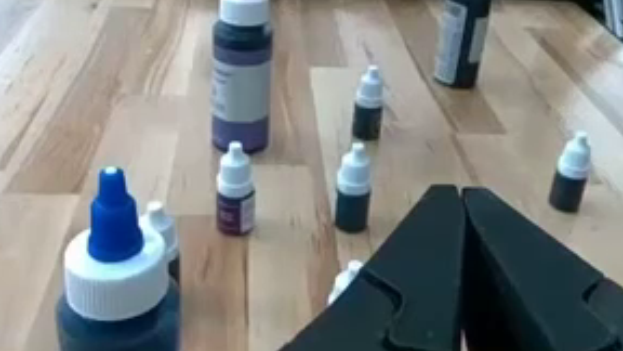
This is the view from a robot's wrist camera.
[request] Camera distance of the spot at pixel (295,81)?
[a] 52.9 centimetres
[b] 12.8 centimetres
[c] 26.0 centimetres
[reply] a
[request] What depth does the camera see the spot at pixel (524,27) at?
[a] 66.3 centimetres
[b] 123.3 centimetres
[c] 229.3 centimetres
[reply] a
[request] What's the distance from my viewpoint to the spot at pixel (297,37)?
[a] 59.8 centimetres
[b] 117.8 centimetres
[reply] a
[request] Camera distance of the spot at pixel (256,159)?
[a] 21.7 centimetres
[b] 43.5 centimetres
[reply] b
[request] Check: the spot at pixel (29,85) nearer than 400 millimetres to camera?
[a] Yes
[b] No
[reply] b
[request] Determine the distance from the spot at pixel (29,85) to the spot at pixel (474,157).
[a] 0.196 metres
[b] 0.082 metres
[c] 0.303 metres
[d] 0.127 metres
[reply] c
